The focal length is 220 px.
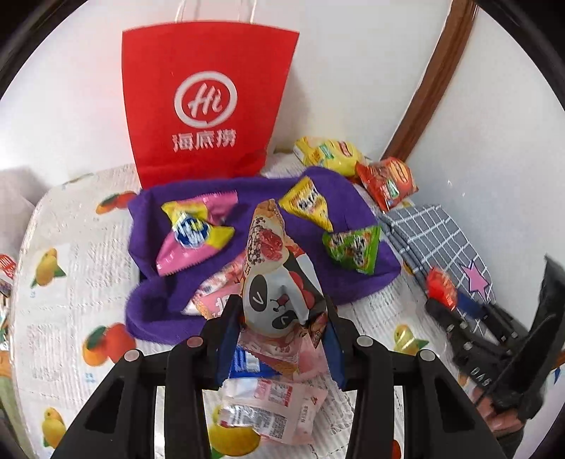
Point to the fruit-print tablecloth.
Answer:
[71,282]

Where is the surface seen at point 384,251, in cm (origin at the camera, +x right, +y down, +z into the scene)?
(15.4, 0.9, 29.1)

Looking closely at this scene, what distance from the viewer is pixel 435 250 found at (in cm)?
34.3

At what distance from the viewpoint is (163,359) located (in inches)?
2.60

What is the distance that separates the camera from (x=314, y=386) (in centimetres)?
19.7

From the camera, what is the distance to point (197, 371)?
0.061 m

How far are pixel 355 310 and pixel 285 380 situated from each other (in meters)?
0.130

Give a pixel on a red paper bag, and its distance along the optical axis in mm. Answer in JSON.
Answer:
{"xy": [205, 106], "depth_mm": 234}

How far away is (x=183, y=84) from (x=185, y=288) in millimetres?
252

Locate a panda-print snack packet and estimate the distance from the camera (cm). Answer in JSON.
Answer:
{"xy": [272, 282], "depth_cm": 9.6}

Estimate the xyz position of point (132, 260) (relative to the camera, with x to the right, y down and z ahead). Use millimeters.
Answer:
(-191, 20, 236)

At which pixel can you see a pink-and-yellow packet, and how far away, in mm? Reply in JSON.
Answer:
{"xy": [194, 231], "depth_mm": 224}

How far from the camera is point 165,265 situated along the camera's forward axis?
0.219 m

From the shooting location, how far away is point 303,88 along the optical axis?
0.364 metres

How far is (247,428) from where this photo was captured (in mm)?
144

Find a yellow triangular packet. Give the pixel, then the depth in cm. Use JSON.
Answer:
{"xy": [307, 203], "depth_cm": 31.3}

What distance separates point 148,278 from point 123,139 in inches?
12.08

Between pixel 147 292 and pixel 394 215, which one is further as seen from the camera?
pixel 394 215

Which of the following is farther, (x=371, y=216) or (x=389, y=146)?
(x=389, y=146)

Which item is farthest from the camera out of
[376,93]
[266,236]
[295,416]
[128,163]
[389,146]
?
[389,146]

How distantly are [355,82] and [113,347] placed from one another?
2.119ft

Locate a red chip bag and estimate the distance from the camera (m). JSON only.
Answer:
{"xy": [388, 182], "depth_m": 0.406}

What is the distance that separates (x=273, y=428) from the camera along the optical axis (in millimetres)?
146
